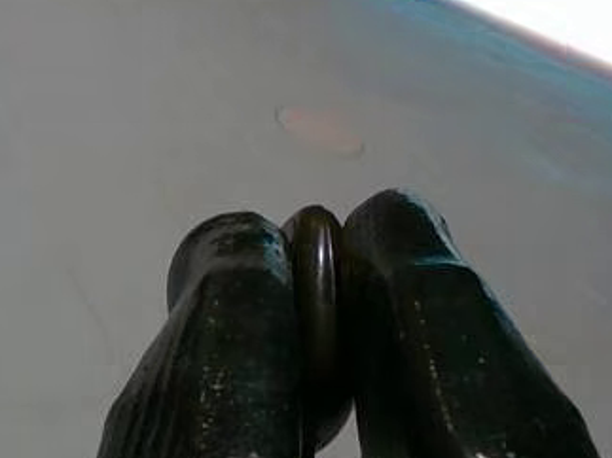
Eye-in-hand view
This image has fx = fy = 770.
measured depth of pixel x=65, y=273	9.3 inches
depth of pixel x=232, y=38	17.9 inches
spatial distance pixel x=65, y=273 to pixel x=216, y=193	3.3 inches
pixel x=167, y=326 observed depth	2.9 inches
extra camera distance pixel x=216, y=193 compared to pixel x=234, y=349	9.4 inches
